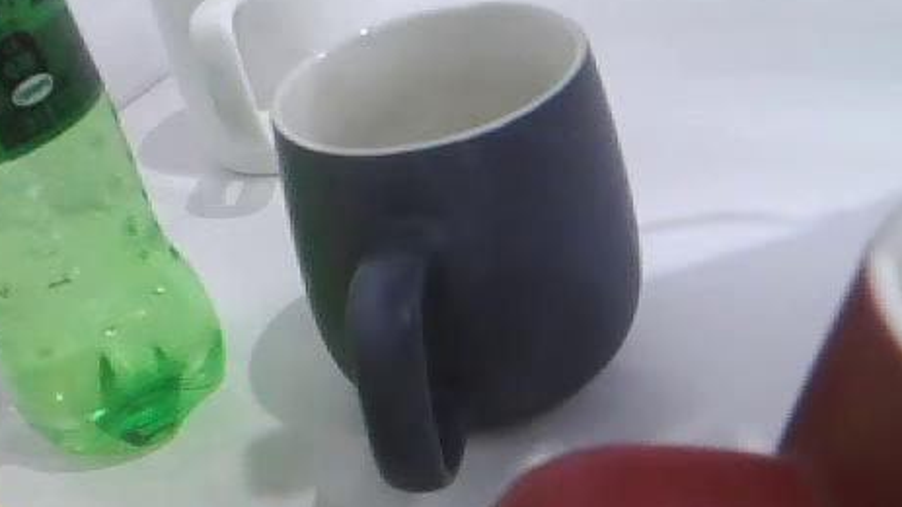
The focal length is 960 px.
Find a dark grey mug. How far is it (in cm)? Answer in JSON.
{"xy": [458, 219], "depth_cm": 20.6}
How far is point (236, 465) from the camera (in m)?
0.26
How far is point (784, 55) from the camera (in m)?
0.38
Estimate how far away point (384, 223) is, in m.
0.21
